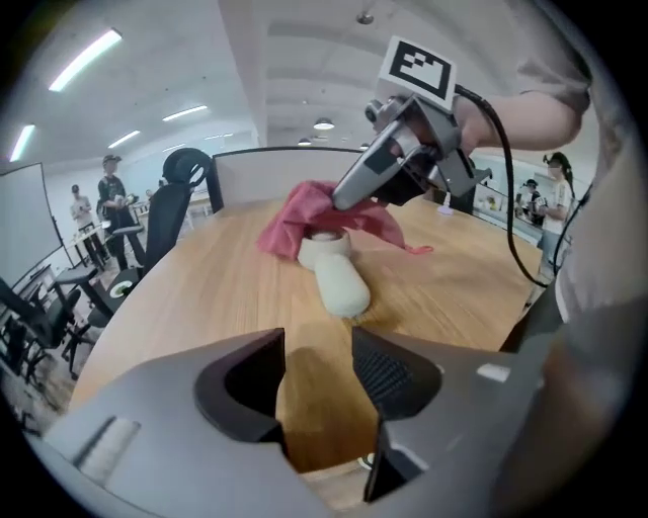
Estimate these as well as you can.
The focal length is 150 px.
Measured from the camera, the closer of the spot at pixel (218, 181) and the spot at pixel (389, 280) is the spot at pixel (389, 280).
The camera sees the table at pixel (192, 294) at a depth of 150mm.
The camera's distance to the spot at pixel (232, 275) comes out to 186mm.
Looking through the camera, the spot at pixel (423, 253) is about 246mm away.
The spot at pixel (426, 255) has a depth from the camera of 239mm.
